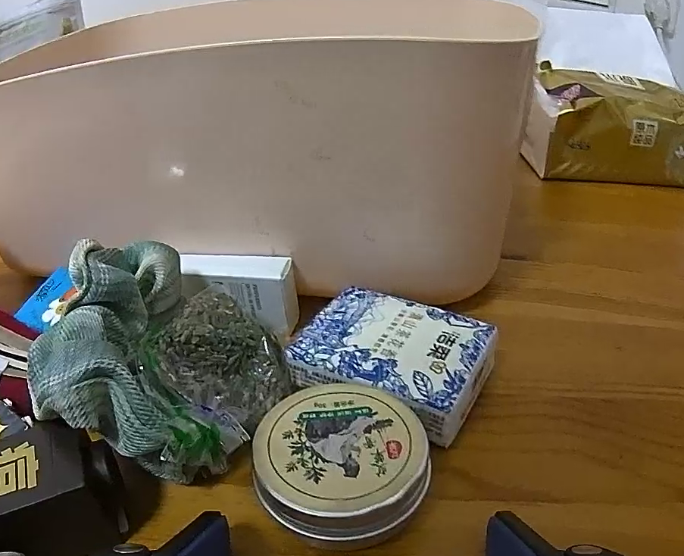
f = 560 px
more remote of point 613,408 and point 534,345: Point 534,345
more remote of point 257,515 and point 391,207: Point 391,207
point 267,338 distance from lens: 0.195 meters
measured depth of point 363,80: 0.178 meters
